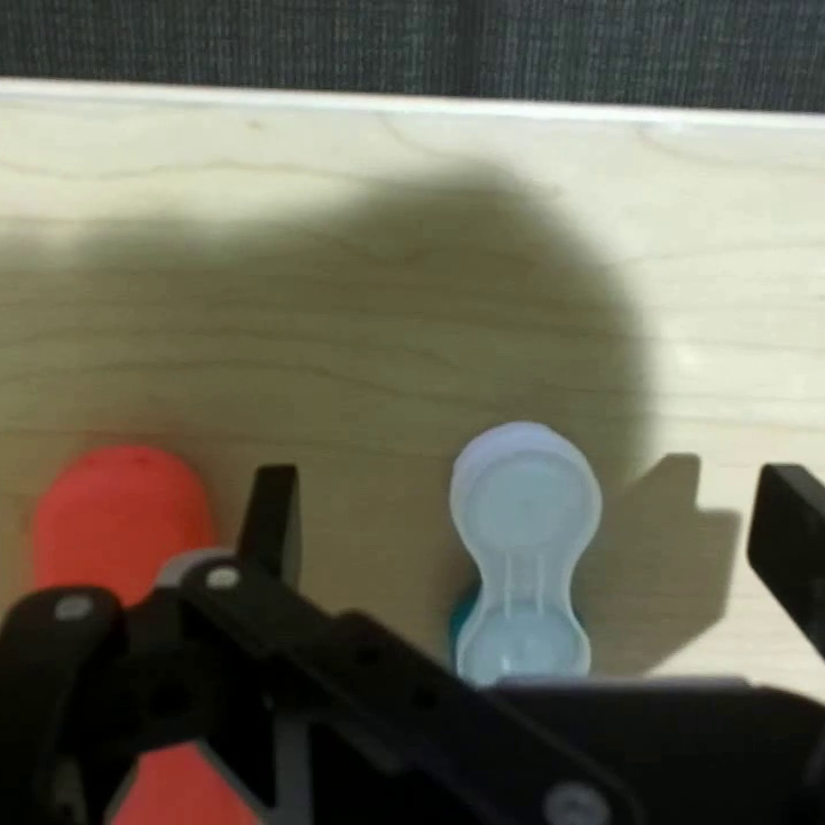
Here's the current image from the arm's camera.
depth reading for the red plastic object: 16.2cm
